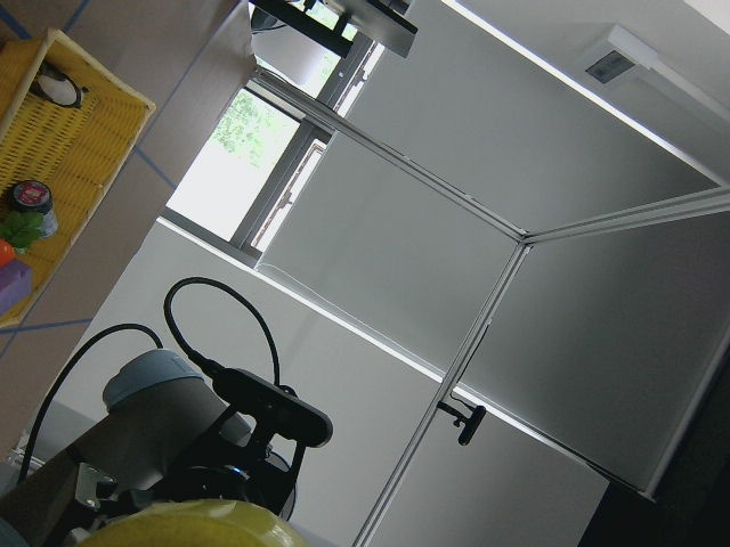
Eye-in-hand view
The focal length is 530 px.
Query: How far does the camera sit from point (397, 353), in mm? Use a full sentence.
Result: The estimated depth of point (397, 353) from the camera is 2775 mm.
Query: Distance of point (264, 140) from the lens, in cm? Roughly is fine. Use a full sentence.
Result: In camera coordinates, point (264, 140) has a depth of 298 cm.
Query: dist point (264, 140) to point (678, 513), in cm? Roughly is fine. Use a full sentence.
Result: The distance of point (264, 140) from point (678, 513) is about 303 cm.
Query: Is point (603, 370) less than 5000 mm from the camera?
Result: Yes.
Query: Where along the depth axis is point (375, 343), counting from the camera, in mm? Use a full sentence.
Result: The distance between the lens and point (375, 343) is 2735 mm.
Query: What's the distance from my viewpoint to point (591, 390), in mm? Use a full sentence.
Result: The z-distance from the camera to point (591, 390) is 3025 mm.
